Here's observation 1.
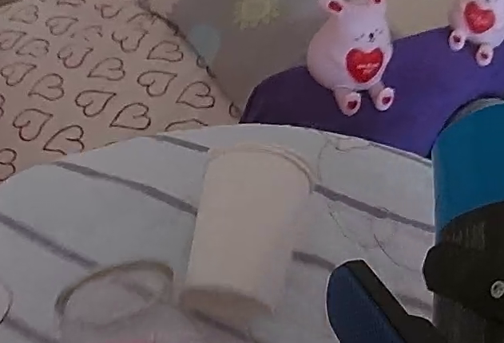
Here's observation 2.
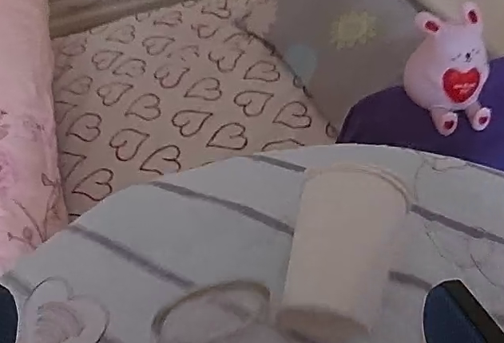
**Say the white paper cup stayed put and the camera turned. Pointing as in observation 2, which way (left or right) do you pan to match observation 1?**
Right.

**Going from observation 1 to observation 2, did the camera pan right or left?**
Left.

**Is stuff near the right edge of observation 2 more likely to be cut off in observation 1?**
No.

